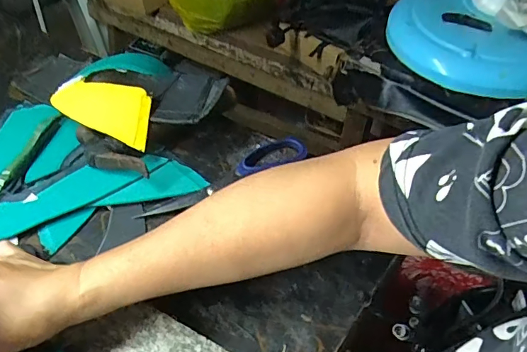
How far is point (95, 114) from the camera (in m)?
0.49
